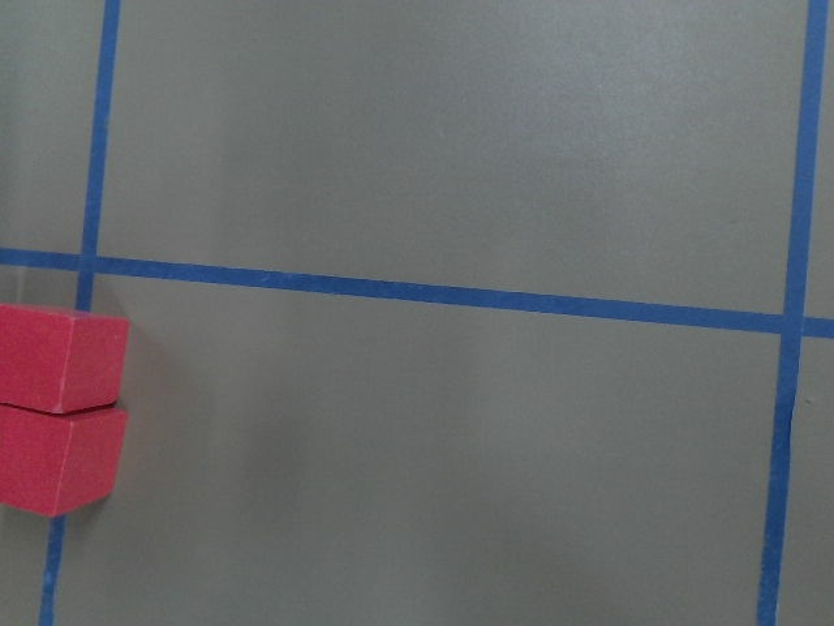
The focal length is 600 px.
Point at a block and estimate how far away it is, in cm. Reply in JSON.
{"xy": [61, 355], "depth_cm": 30.3}
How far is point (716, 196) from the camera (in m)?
0.320
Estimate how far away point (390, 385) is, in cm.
33.6
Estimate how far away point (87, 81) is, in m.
0.360
